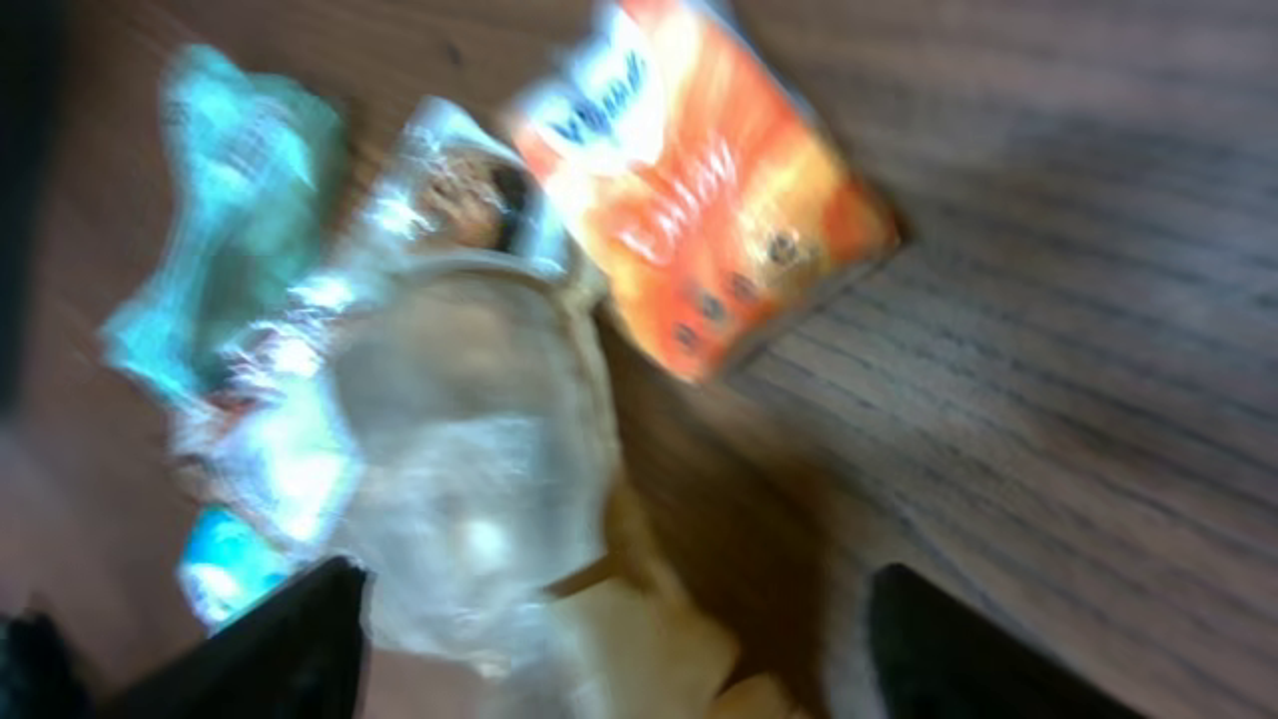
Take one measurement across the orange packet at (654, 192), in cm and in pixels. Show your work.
True span ≈ 5.2 cm
Edge pixels: (582, 244), (789, 98)
Span in the image = √((789 − 582)² + (244 − 98)²) = 253 px
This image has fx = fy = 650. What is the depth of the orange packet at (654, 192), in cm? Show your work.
Distance from the camera = focal length × true span ÷ span in the image = 650 × 5.2 ÷ 253 = 13.4 cm
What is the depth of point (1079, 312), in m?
0.119
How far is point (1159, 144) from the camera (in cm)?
11.2
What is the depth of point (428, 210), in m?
0.167
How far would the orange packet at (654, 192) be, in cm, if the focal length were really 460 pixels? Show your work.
Distance from the camera = focal length × true span ÷ span in the image = 460 × 5.2 ÷ 253 = 9.5 cm
